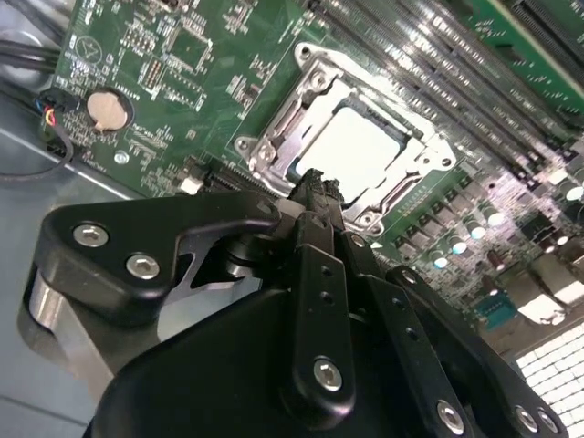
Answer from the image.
Prompt: Taking the spot at pixel (404, 316) as the closer one, how much farther is the spot at pixel (90, 202) (inches)?
Response: 4.1 inches

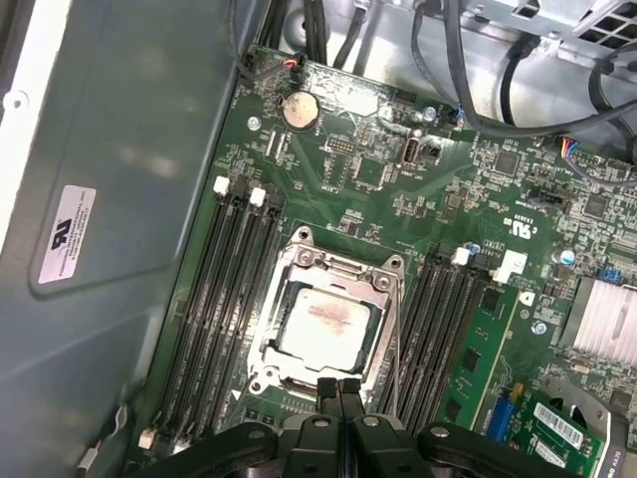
Prompt: Taking the spot at pixel (144, 168) as the closer one, how much farther is the spot at pixel (609, 392) (inches)?
Response: 3.0 inches

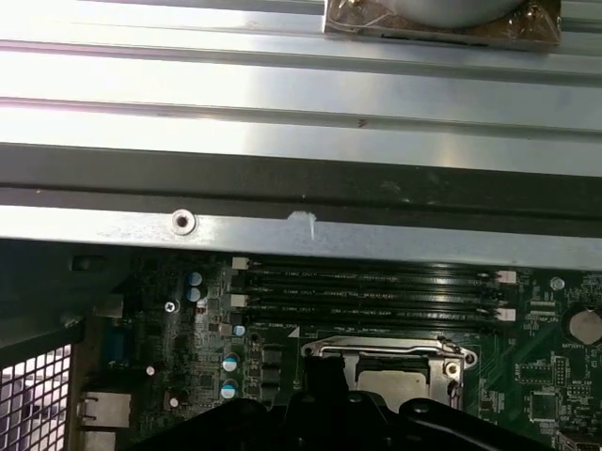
Prompt: Taking the spot at pixel (276, 341) as the closer one, how much farther is the spot at pixel (560, 69) (inches)?
Response: 1.6 inches

